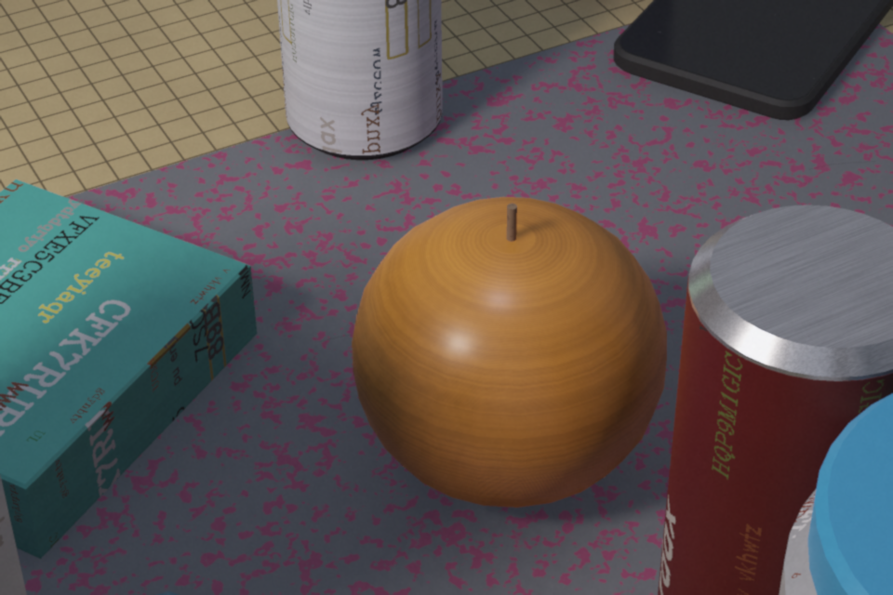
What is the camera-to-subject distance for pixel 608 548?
20.15 inches

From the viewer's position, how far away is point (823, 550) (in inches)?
13.21

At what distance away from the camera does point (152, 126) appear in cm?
66.2

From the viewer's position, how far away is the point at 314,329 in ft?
1.901

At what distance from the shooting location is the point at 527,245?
1.597 feet

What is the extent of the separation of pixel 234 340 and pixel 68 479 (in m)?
0.077

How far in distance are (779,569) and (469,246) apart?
0.124m

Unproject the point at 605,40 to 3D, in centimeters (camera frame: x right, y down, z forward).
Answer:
(5.7, -9.3, 69.9)

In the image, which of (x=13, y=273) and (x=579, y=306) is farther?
(x=13, y=273)

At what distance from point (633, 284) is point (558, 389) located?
0.038 m

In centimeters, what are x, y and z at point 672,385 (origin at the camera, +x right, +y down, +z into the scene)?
(6.5, 2.5, 56.0)

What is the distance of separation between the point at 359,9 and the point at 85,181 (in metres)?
0.111

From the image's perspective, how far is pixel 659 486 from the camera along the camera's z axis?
529mm

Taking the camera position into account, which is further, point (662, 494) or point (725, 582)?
point (662, 494)

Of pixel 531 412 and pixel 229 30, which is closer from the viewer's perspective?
pixel 531 412

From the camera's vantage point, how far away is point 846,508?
1.116 ft

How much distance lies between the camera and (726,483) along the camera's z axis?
40.1 cm
